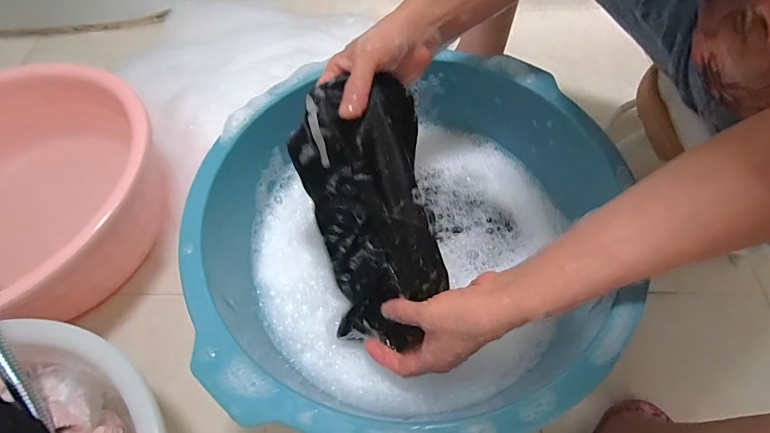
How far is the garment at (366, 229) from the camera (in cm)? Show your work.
Endpoints: (343, 73), (398, 351)
True size ~ 25.2 cm
Size in pixels = sqrt((398 - 343)**2 + (351 - 73)**2) = 283 px
Focal length ~ 390 px
Distance from the camera = focal length * true size / size in pixels = 390 * 25.2 / 283 = 34.7 cm
